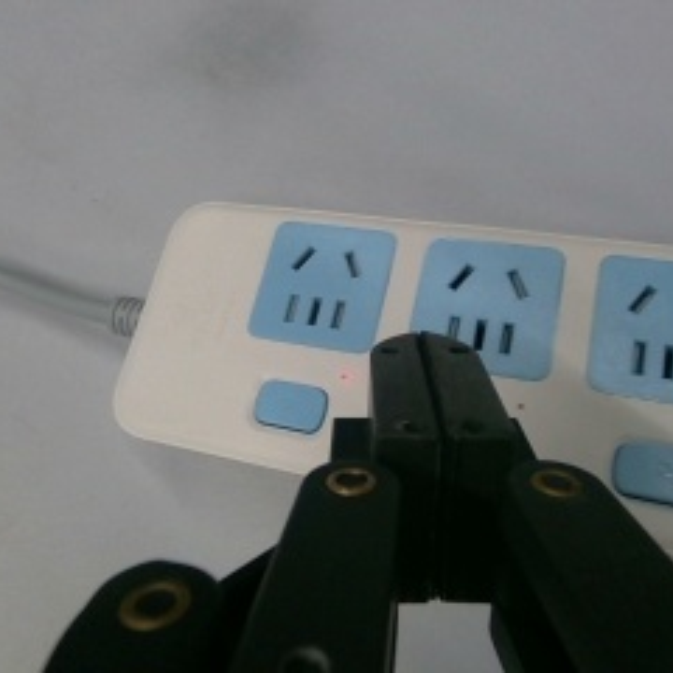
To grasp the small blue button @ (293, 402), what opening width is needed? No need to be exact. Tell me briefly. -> I'd put it at 1 cm.
